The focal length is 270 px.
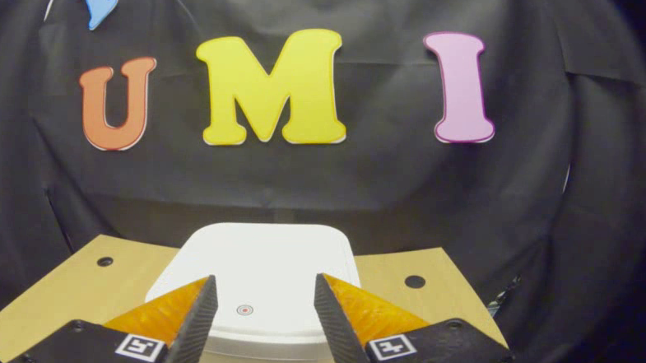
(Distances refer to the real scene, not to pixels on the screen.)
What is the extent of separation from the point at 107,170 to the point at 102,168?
0.077 feet

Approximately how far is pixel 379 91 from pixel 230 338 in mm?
580

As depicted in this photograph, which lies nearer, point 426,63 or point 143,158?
point 426,63

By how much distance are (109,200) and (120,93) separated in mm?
383

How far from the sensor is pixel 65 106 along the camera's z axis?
50.0 centimetres

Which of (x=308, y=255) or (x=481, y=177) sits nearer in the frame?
(x=308, y=255)

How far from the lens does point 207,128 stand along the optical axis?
1.895ft

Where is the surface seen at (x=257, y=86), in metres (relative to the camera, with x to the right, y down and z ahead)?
(-0.144, -0.247, 0.553)

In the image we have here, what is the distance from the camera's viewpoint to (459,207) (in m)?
0.663

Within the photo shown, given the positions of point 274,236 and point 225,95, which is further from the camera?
point 225,95

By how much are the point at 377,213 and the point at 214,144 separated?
44.8cm

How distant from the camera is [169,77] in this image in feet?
1.755

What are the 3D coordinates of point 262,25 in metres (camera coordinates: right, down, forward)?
(-0.125, -0.420, 0.511)

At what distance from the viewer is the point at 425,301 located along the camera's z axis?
1.736 feet

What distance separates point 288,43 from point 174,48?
0.305 m

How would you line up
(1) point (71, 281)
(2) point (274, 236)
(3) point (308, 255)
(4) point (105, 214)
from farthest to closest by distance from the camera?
(4) point (105, 214), (1) point (71, 281), (2) point (274, 236), (3) point (308, 255)

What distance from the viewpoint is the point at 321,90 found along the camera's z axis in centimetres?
56.1

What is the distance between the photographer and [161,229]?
2.149ft

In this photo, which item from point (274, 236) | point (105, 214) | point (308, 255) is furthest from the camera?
point (105, 214)

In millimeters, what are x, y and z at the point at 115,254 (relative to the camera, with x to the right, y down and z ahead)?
(-598, 270, 574)

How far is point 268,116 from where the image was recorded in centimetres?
57.4

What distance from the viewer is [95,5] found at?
41.1cm

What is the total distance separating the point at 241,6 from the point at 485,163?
2.535 ft
